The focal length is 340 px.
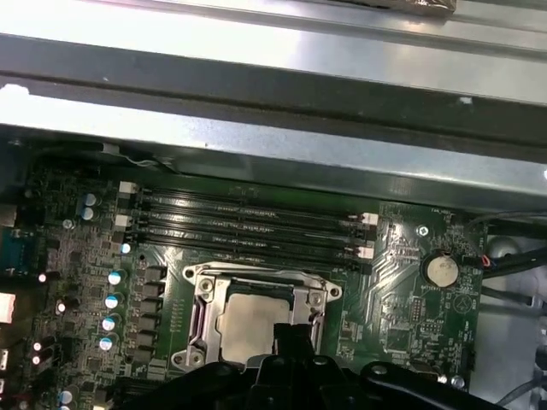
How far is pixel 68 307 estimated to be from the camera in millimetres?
210

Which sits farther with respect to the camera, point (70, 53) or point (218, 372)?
point (218, 372)

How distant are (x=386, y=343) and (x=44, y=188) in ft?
0.801

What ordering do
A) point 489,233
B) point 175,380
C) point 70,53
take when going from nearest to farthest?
point 70,53, point 175,380, point 489,233

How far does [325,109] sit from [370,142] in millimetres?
12

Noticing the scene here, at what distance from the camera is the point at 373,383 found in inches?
4.14

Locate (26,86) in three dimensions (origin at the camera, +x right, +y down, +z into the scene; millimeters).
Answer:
(-52, -26, 70)

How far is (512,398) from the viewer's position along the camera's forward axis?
23.1cm

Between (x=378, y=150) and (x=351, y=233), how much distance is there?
147 mm

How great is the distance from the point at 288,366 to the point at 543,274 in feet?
0.744

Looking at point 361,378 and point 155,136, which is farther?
point 361,378

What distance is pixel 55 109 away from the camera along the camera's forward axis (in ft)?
0.231

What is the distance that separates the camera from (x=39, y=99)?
70mm

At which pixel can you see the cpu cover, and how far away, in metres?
(203,310), 0.212 metres

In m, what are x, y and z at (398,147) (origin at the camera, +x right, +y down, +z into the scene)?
(0.027, -0.013, 0.071)

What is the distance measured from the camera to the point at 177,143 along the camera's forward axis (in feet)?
0.232

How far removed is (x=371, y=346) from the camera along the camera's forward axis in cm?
21.8

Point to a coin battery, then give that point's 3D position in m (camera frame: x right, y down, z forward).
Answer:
[442, 270], at (0.108, 0.039, 0.214)

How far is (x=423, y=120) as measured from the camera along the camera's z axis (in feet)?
0.229
